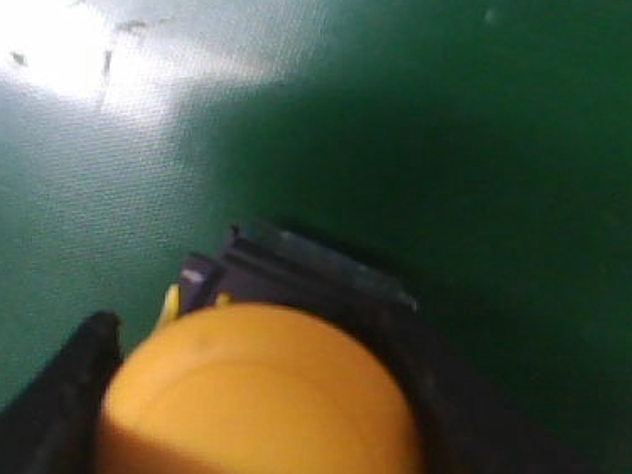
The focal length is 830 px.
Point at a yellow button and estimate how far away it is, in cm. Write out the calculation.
Location: (260, 446)
Opposite edges: (98, 437), (417, 437)
Span in pixels = 417 - 98 = 319 px
Real span ~ 3.4 cm
Distance = focal length * real span / span in pixels = 830 * 3.4 / 319 = 8.8 cm
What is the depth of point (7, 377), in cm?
18.2
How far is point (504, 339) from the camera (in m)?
0.179
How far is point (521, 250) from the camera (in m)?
0.178
